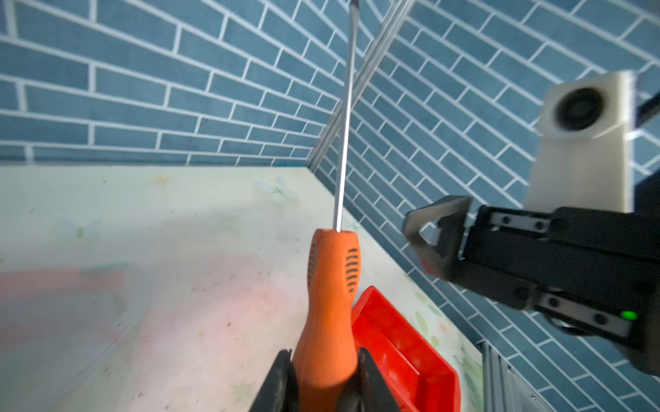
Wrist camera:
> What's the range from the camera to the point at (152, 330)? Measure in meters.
0.250
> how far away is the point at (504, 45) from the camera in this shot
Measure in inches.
19.2
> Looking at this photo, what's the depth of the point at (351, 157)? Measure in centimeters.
73.6
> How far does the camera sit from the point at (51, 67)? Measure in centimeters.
27.3
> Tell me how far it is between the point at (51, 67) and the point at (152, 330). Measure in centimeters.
31.4
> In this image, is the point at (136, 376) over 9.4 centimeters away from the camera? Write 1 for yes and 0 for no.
1
